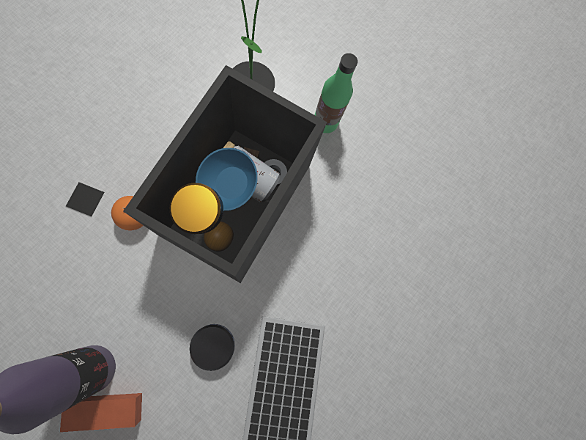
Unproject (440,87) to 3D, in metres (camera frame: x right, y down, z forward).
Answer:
(0.363, -0.325, 0.945)

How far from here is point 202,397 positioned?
2.458ft

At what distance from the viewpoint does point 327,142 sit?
2.907ft

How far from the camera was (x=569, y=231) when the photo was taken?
35.34 inches

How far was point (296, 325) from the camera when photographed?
78.0cm

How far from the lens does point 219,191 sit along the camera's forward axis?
27.66 inches

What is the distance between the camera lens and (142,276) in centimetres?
78.6

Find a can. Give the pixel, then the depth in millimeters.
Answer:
[212, 347], 737 millimeters

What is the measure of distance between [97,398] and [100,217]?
1.146ft

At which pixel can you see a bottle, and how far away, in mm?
[337, 93], 737 mm

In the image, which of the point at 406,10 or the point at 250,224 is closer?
the point at 250,224

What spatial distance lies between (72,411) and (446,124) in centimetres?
98.3

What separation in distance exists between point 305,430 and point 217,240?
0.402 meters

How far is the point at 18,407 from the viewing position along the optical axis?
0.476m

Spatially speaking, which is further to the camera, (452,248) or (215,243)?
(452,248)

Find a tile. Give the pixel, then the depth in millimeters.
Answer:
[85,199], 805 millimeters

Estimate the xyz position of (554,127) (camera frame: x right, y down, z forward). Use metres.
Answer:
(0.647, -0.228, 0.952)

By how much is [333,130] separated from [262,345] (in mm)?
497

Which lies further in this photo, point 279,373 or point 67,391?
point 279,373

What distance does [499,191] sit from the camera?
0.902 metres
